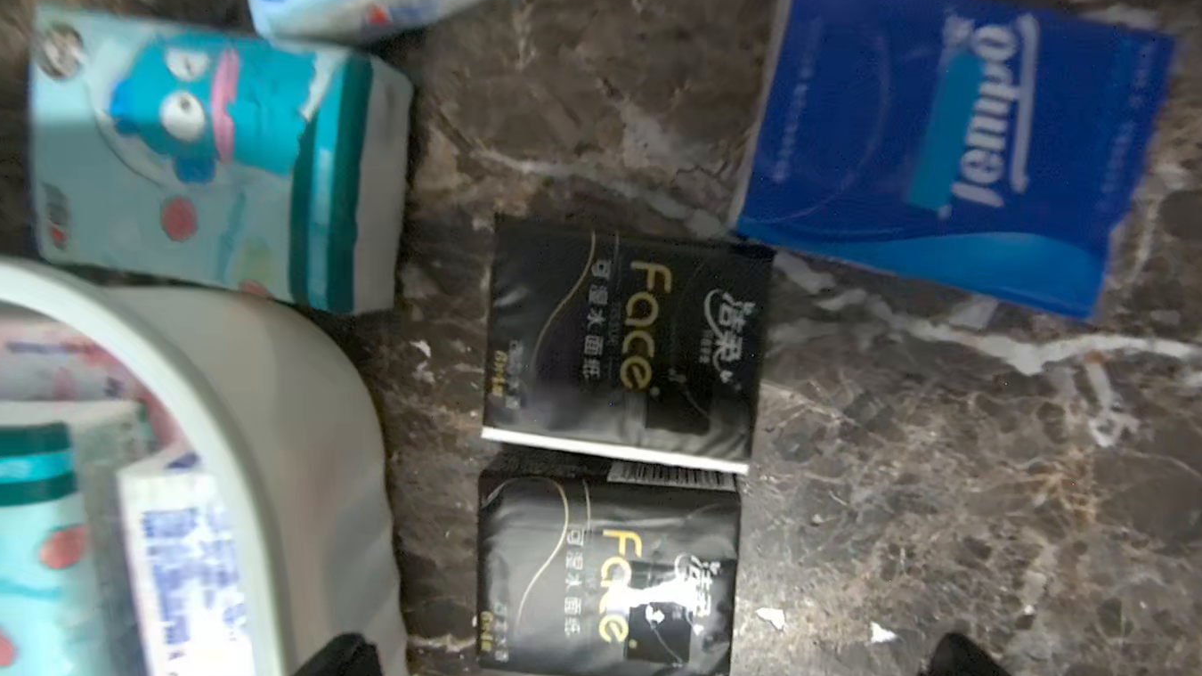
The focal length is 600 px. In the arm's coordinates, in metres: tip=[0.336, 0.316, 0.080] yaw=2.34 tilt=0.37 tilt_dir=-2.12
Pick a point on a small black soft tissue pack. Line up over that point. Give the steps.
Small black soft tissue pack: pixel (610, 579)
Spot straight below the gripper: (663, 524)
Offset right in the image ~ -0.012 m
Offset up in the image ~ -0.014 m
Image right, in the arm's axes = (cos(yaw), sin(yaw)) = (cos(2.34), sin(2.34)) = (-0.696, 0.718)
Image up, in the arm's axes = (-sin(yaw), cos(yaw)) = (-0.718, -0.696)
Move = offset right * image right + offset up * image up = -0.012 * (-0.696, 0.718) + (-0.014) * (-0.718, -0.696) = (0.018, 0.001) m
Target = tip + move = (0.336, 0.316) + (0.018, 0.001) = (0.354, 0.317) m
Length of the move = sqrt(0.018**2 + 0.001**2) = 0.018 m
Lined up before moving (within 0.02 m)? 0.018 < 0.02, so yes
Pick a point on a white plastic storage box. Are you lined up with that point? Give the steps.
White plastic storage box: pixel (312, 414)
Spot straight below the gripper: (663, 524)
Offset right in the image ~ -0.072 m
Offset up in the image ~ 0.026 m
Image right, in the arm's axes = (cos(yaw), sin(yaw)) = (cos(2.34), sin(2.34)) = (-0.696, 0.718)
Image up, in the arm's axes = (-sin(yaw), cos(yaw)) = (-0.718, -0.696)
Move = offset right * image right + offset up * image up = -0.072 * (-0.696, 0.718) + 0.026 * (-0.718, -0.696) = (0.031, -0.070) m
Target = tip + move = (0.336, 0.316) + (0.031, -0.070) = (0.367, 0.246) m
Length of the move = sqrt(0.031**2 + (-0.070)**2) = 0.077 m
Lined up (within 0.02 m)? 0.077 >= 0.02, so no
